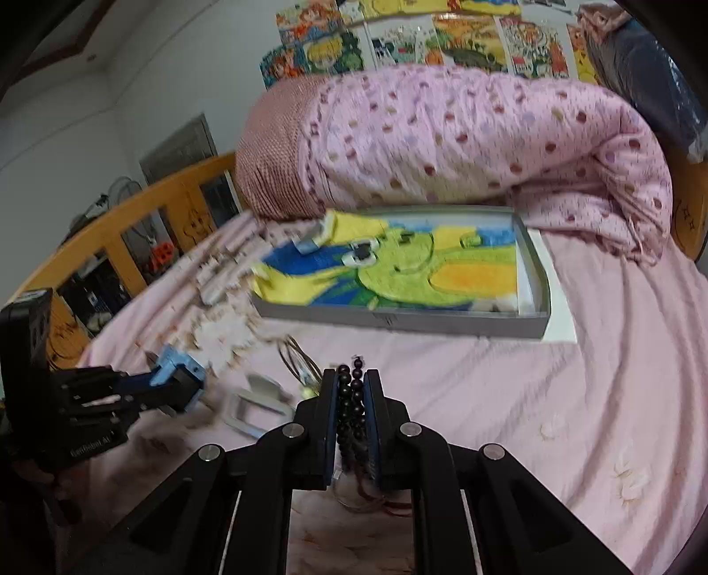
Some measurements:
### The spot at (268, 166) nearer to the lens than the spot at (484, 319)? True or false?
false

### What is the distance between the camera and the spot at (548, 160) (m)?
approximately 0.272 m

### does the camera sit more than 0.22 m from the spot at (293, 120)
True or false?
true

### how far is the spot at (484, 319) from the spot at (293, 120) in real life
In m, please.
approximately 0.535 m

